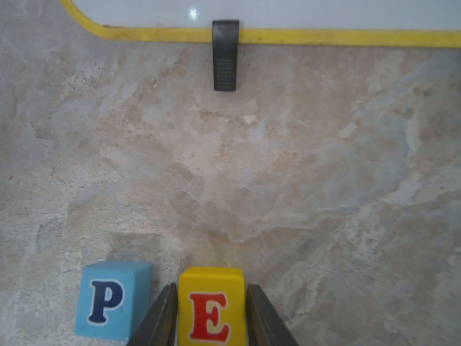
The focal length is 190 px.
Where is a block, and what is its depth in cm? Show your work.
Location: (211, 299)
Edge pixels: (178, 306), (244, 306)
Size in the image = 244 - 178 = 66 px
True size ≈ 2.8 cm
Depth = focal length × true size / size in the image = 190 × 2.8 / 66 = 8.1 cm
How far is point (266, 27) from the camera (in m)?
0.10
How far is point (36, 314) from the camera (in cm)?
11.6
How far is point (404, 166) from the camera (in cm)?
10.2
